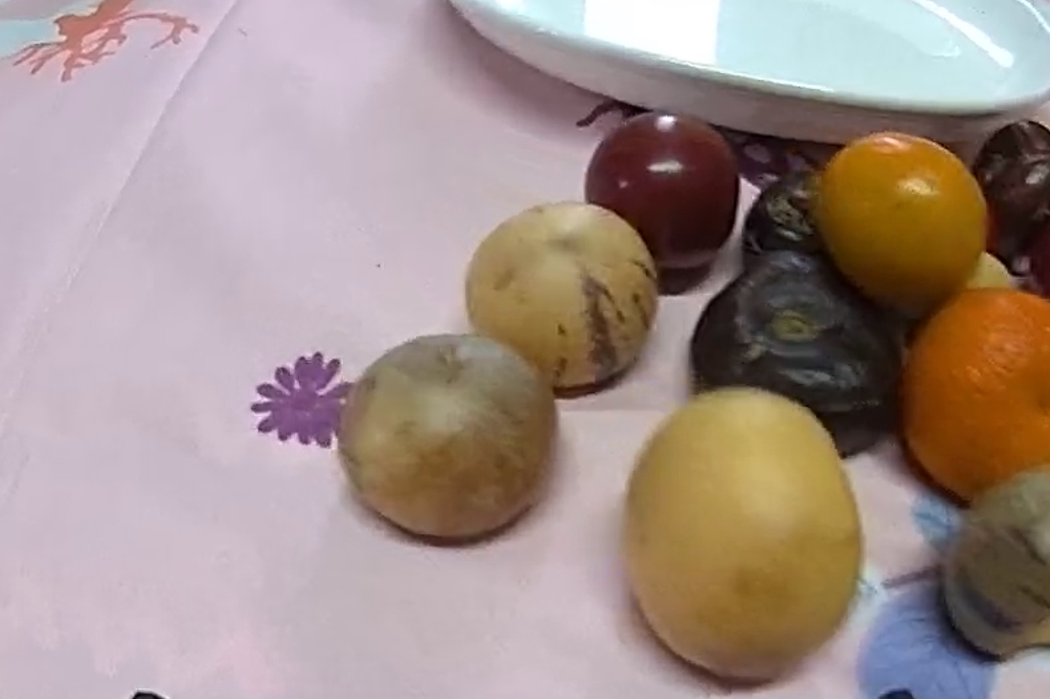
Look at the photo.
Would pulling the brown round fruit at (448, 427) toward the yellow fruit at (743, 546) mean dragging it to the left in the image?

no

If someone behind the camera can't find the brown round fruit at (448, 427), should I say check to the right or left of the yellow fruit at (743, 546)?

left

